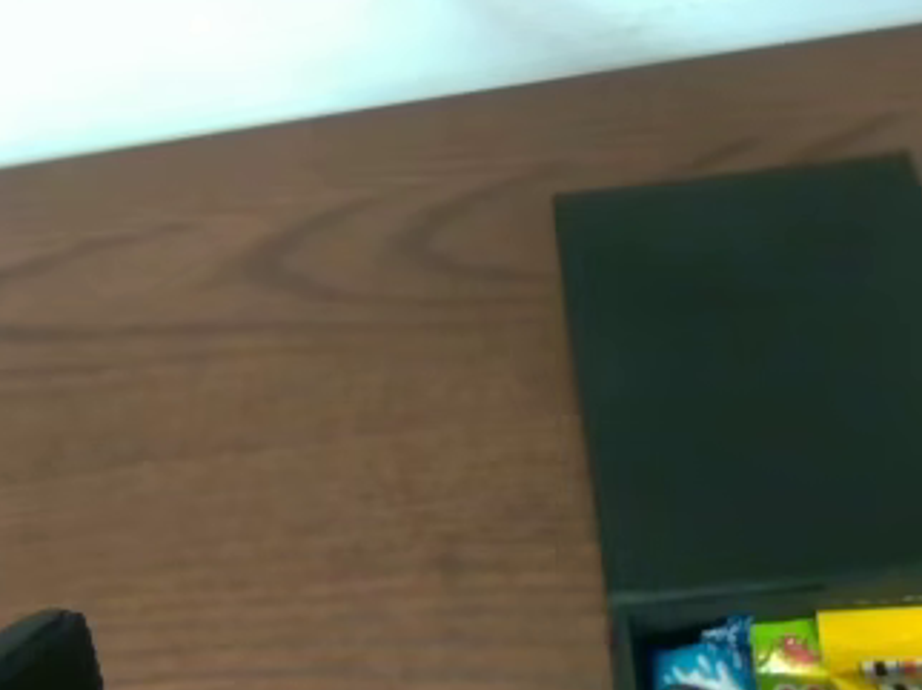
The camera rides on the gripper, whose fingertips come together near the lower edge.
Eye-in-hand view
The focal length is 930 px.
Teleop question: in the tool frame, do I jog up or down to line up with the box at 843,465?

Down

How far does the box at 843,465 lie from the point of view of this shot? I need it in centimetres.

38.4 cm

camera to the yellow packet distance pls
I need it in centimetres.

36.4 cm

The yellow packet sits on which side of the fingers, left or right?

Right

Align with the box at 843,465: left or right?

Right

